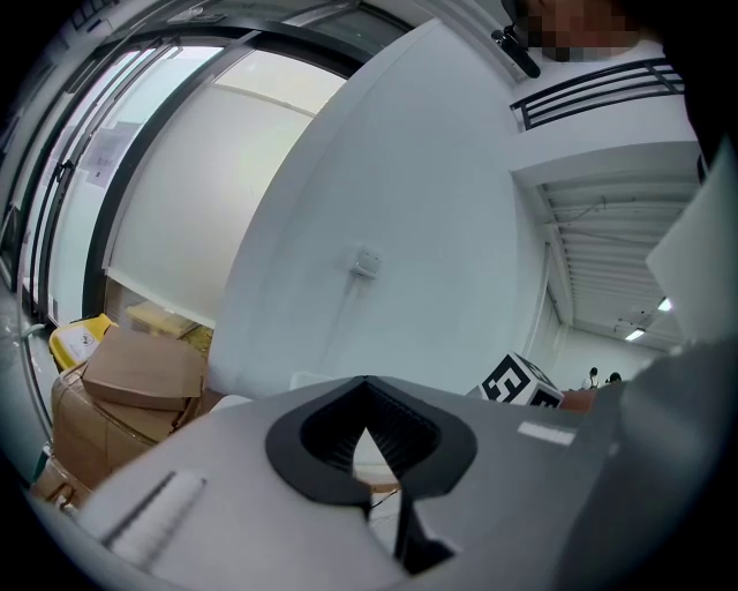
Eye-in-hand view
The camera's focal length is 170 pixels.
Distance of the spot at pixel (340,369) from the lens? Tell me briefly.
From the lens, the spot at pixel (340,369) is about 0.580 metres away.
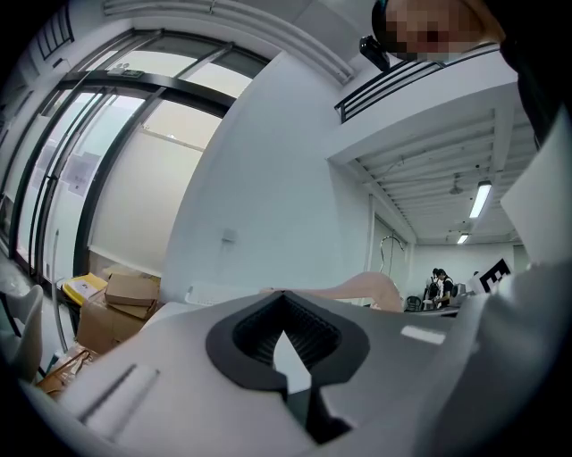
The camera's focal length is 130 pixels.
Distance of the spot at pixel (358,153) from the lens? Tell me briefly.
From the lens, the spot at pixel (358,153) is about 1.424 metres away.
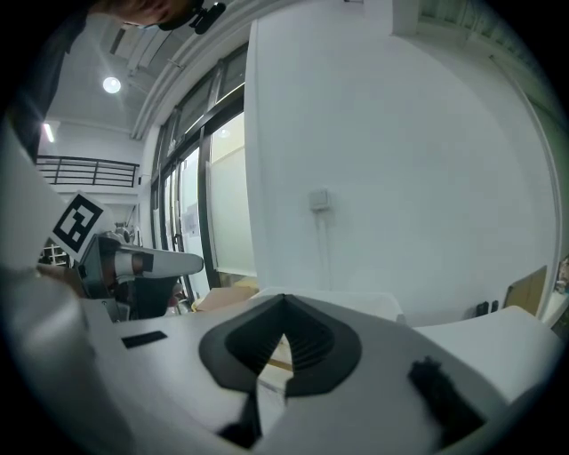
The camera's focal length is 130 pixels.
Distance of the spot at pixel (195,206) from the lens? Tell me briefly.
From the lens, the spot at pixel (195,206) is about 1.513 metres away.
